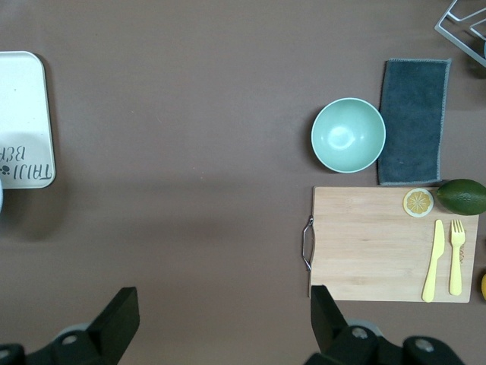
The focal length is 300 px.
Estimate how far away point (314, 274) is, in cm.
60.3
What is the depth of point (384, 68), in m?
0.56
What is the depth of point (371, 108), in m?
0.52
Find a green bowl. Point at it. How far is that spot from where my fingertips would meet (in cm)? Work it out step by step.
Where the fingertips would meet: pixel (225, 290), depth ≈ 16.4 cm
Green bowl: pixel (348, 133), depth ≈ 56.5 cm
Ahead = object depth - fingertip depth = 56.5 - 16.4 = 40.1 cm
Right of the fingertips ≈ 21.0 cm
Down from the fingertips ≈ -15.6 cm
Distance = √(ahead² + right² + down²) = √(40.1² + 21.0² + (-15.6)²) = 47.9 cm
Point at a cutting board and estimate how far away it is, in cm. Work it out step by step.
Position in the image: (372, 254)
Edge pixels: (393, 300), (395, 187)
Span in the image = √((395 - 393)² + (300 - 187)²) = 113 px
Actual span ≈ 23.6 cm
Distance from the camera = focal length · actual span / span in the image = 300 · 23.6 / 113 = 62.7 cm
